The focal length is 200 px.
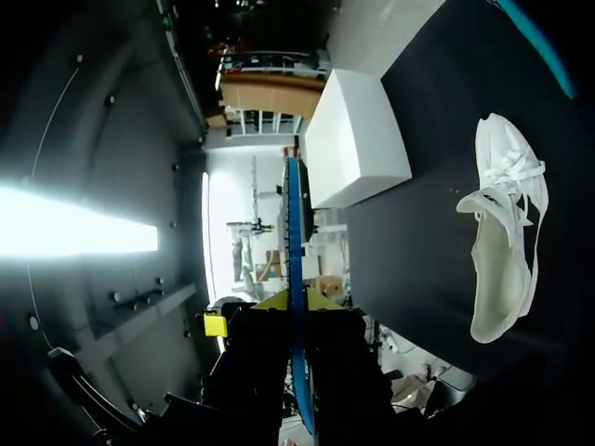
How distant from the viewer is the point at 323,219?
2.526 m

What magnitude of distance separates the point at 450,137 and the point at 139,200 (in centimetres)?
402.4

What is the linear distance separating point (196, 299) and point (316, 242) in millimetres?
3326

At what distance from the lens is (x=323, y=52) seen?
2.353 meters

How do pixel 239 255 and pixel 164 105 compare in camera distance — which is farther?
pixel 164 105

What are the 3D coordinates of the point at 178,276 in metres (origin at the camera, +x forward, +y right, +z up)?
(3.965, -2.883, -1.390)

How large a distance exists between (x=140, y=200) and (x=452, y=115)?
13.290ft

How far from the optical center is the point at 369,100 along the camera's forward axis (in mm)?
385

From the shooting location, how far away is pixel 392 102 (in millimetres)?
394

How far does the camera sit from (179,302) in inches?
129.00

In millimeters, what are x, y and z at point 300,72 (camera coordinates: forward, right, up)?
(2609, 49, 2435)

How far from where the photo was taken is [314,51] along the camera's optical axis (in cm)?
240.2

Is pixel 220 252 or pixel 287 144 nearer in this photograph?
pixel 220 252

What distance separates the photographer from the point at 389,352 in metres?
1.468

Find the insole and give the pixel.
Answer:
(297,232)

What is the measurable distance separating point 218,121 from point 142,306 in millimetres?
4248

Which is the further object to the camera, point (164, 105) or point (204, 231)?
point (204, 231)

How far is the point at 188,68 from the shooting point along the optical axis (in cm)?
255.9
